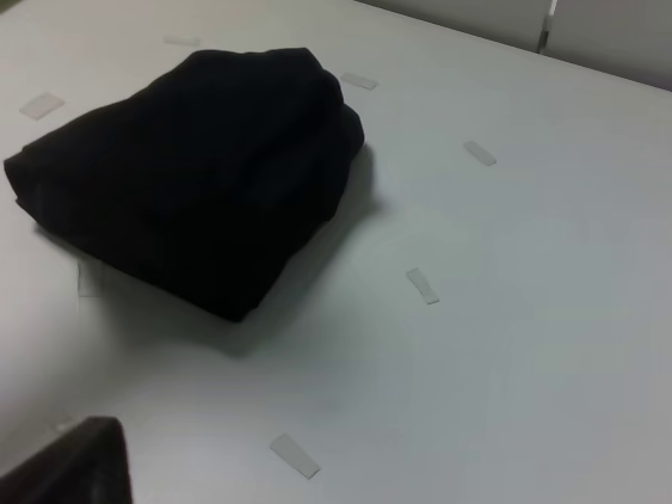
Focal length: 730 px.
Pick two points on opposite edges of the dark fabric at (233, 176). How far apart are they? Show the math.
True size ~ 19.5 cm
Edges: (93, 255), (352, 111)
Apparent size = sqrt((352 - 93)**2 + (255 - 111)**2) = 296 px
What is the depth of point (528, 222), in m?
0.519
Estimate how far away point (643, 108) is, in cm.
62.1
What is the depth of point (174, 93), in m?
0.438
